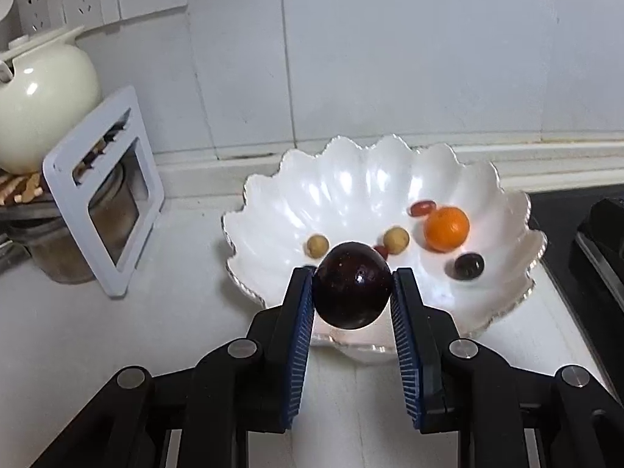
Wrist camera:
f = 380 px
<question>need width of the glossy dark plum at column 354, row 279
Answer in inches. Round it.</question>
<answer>1 inch.</answer>
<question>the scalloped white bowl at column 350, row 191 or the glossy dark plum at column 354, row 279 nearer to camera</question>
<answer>The glossy dark plum.</answer>
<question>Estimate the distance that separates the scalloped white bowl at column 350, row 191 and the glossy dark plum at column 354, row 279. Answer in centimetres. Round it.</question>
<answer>32 centimetres.</answer>
